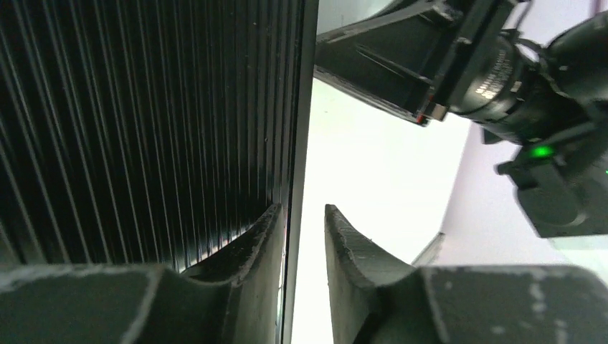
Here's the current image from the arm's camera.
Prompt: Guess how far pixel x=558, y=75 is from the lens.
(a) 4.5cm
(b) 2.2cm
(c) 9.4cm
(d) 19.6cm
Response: (d) 19.6cm

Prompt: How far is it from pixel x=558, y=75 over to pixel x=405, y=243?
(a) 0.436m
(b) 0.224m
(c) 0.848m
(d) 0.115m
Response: (a) 0.436m

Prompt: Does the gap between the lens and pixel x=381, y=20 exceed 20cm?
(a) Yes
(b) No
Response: (b) No

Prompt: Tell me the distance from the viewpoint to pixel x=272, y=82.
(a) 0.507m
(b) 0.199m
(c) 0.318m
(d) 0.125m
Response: (d) 0.125m

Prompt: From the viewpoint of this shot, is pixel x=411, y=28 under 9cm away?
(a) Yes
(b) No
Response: (b) No

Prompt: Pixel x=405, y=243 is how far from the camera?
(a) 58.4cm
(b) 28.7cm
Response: (a) 58.4cm

